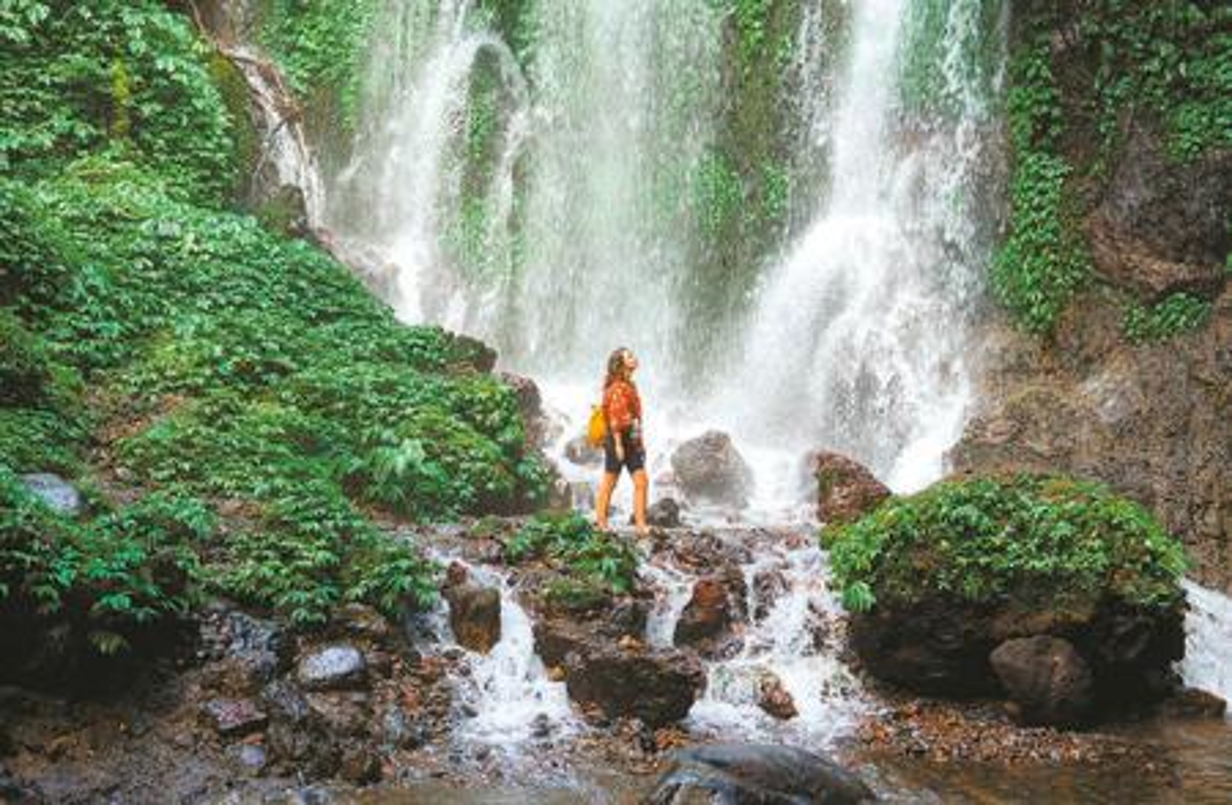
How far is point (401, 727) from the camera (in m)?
6.785
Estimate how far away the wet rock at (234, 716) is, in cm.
643.0
